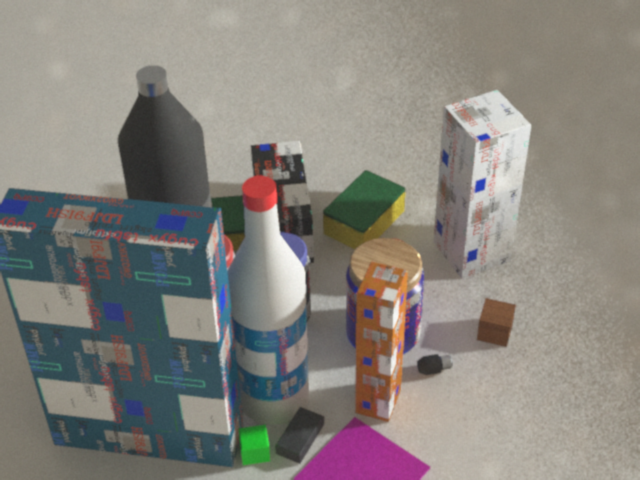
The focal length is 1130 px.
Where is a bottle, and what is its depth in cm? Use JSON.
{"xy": [268, 313], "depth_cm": 105.8}
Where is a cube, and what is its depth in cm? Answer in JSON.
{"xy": [254, 444], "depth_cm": 112.9}
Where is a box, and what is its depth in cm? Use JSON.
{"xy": [480, 182], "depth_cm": 122.5}
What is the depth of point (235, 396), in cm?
111.7
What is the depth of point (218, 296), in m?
0.988
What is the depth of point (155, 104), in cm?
110.7
